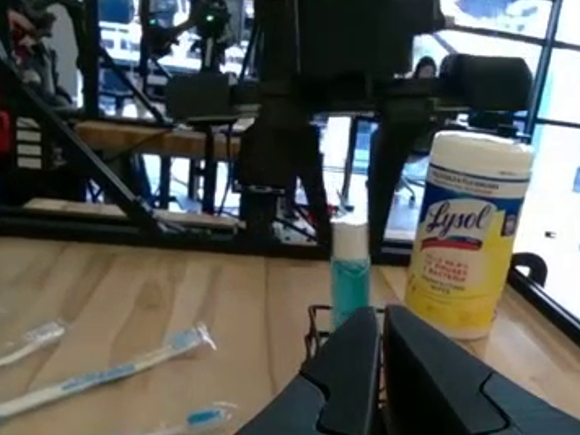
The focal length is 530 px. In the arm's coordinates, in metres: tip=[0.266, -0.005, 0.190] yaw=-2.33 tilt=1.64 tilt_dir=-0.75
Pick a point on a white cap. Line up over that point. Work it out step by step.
White cap: at (347, 225)
Going straight down, the gripper lands: below the picture
Offset right in the picture ≈ -0.004 m
Offset up in the picture ≈ 0.166 m
Picture right, in the arm's axes = (cos(yaw), sin(yaw)) = (cos(-2.33), sin(-2.33)) = (-0.688, -0.725)
Picture up, in the arm's axes = (-sin(yaw), cos(yaw)) = (0.725, -0.688)
Move = offset right * picture right + offset up * picture up = -0.004 * (-0.688, -0.725) + 0.166 * (0.725, -0.688) = (0.123, -0.111) m
New position = tip + move = (0.266, -0.005) + (0.123, -0.111) = (0.389, -0.116) m
Distance to move = sqrt(0.123^2 + (-0.111)^2) = 0.166 m
Lined up to begin with (within 0.02 m)? 0.166 >= 0.02, so no
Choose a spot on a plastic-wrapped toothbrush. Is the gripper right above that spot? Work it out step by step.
Plastic-wrapped toothbrush: at (184, 342)
Going straight down, the gripper lands: below the picture
Offset right in the picture ≈ -0.135 m
Offset up in the picture ≈ 0.338 m
Picture right, in the arm's axes = (cos(yaw), sin(yaw)) = (cos(-2.33), sin(-2.33)) = (-0.688, -0.725)
Picture up, in the arm's axes = (-sin(yaw), cos(yaw)) = (0.725, -0.688)
Move = offset right * picture right + offset up * picture up = -0.135 * (-0.688, -0.725) + 0.338 * (0.725, -0.688) = (0.338, -0.135) m
New position = tip + move = (0.266, -0.005) + (0.338, -0.135) = (0.604, -0.140) m
Distance to move = sqrt(0.338^2 + (-0.135)^2) = 0.364 m
Lined up (within 0.02 m)? 0.364 >= 0.02, so no
